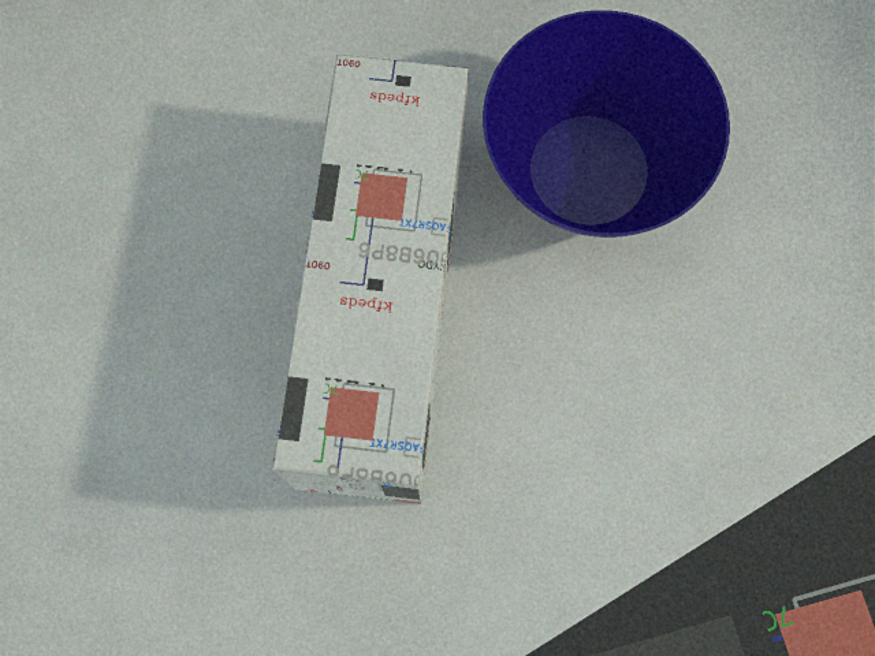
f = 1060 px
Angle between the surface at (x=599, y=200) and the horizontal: 0°
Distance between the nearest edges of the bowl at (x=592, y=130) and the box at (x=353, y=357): 0.3 in
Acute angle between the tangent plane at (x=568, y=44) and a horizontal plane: 68°
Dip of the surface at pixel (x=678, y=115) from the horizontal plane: 65°
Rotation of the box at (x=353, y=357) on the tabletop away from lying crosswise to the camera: 83°
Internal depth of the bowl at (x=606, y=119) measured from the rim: 1.8 in
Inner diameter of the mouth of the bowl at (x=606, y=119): 3.4 in
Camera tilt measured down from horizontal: 75°
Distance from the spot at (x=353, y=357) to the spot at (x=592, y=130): 6.0 in
